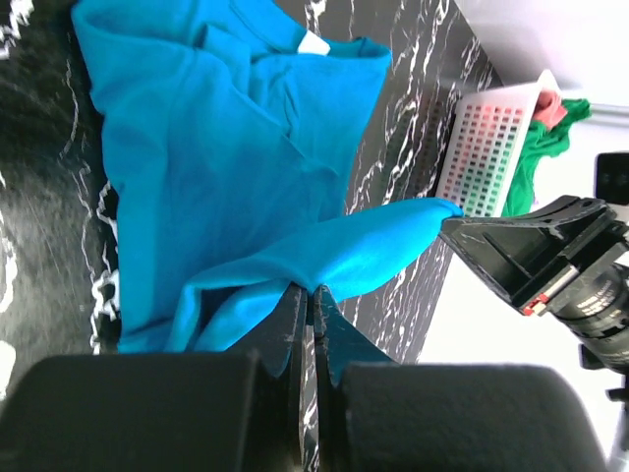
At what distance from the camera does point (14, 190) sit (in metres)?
0.16

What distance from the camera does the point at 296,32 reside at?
25.4 centimetres

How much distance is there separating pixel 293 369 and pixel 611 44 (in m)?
0.59

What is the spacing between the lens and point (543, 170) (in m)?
0.76

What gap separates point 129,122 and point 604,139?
82.3 cm

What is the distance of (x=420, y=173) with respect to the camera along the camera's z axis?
0.52 meters

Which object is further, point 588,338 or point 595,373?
point 595,373

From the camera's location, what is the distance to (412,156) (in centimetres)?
48.2

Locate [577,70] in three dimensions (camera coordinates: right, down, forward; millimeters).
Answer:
(380, -246, 551)

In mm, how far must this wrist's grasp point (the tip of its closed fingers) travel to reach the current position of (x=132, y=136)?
118

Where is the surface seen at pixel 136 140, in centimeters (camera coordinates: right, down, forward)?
(-8.9, -4.9, 18.8)

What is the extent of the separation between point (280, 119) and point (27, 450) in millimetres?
260

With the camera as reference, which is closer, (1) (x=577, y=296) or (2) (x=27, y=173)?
(2) (x=27, y=173)

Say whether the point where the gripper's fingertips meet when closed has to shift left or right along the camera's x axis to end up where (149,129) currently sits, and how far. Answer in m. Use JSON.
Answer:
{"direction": "left", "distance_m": 0.081}

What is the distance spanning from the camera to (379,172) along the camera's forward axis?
425mm

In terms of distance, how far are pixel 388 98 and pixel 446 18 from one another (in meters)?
0.14

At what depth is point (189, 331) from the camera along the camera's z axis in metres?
0.20

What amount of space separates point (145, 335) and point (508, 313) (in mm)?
771

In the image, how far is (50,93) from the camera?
163 mm

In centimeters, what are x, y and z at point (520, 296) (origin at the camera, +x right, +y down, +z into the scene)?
(15.6, 4.3, 29.0)

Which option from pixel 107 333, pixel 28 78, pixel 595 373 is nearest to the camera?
pixel 28 78

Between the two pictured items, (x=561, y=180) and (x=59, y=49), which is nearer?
(x=59, y=49)

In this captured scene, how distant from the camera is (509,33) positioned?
1.619 ft

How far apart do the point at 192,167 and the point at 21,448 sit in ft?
0.67

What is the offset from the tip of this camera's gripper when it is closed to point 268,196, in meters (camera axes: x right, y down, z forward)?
(-0.032, -0.050, 0.124)

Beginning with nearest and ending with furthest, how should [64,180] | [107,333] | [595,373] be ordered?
1. [64,180]
2. [107,333]
3. [595,373]

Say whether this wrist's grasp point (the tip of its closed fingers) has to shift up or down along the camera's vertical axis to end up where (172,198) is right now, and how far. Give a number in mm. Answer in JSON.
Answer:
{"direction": "up", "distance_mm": 43}
